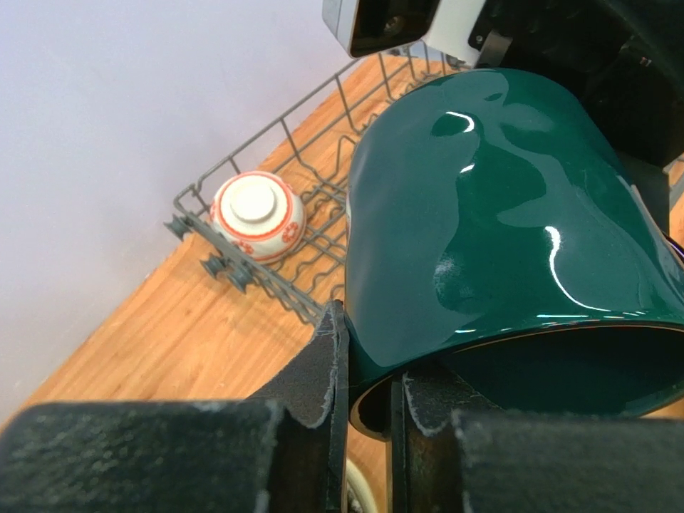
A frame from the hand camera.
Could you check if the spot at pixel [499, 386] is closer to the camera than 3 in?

nope

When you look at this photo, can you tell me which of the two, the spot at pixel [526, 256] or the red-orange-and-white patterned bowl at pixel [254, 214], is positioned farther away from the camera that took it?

the red-orange-and-white patterned bowl at pixel [254, 214]

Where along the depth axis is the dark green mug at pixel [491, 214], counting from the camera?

10.3 cm

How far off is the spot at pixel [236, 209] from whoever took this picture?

51.3 cm

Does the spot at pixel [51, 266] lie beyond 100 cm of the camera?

nope

